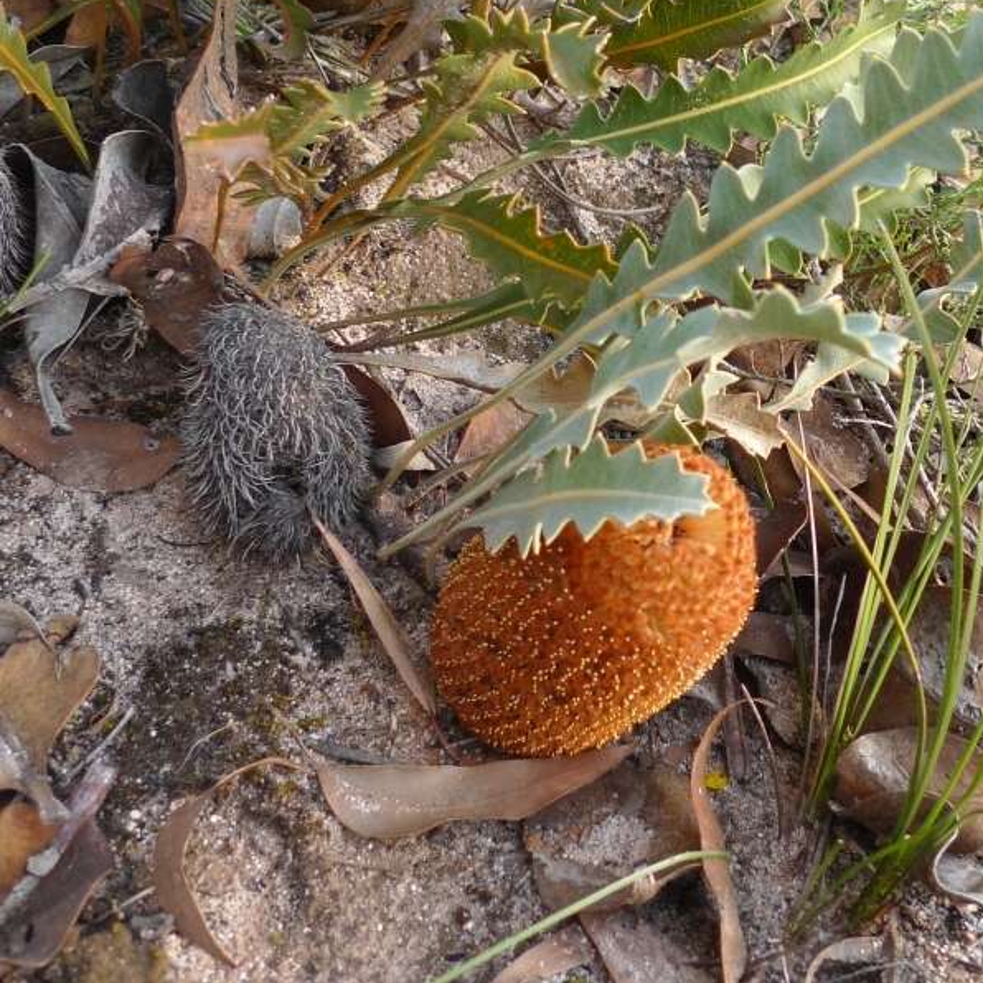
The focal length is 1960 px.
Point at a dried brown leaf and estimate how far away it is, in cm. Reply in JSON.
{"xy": [721, 879], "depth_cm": 44.0}
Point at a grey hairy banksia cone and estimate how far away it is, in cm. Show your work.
Pixel: (271, 432)
Edge pixels: (248, 302), (294, 553)
Apparent size = √((294 - 248)² + (553 - 302)²) = 255 px
Real size ≈ 6.1 cm
Distance = focal length · real size / apparent size = 1960 · 6.1 / 255 = 46.9 cm
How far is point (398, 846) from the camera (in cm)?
43.6
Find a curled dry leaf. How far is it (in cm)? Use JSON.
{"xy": [619, 932], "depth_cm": 43.5}
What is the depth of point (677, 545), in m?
0.412
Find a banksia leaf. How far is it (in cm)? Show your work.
Pixel: (733, 98)
Edge pixels: (550, 150), (891, 43)
Apparent size = √((891 - 550)² + (150 - 43)²) = 357 px
Real size ≈ 9.0 cm
Distance = focal length · real size / apparent size = 1960 · 9.0 / 357 = 49.4 cm
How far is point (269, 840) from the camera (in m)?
0.426
